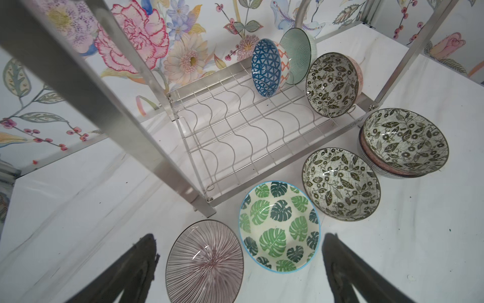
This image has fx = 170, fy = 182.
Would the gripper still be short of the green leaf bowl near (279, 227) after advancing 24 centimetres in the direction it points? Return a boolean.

false

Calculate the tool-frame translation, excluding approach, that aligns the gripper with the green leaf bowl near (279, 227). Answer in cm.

The alignment correction needed for the green leaf bowl near (279, 227) in gripper coordinates is 7.3 centimetres to the right and 16.2 centimetres down.

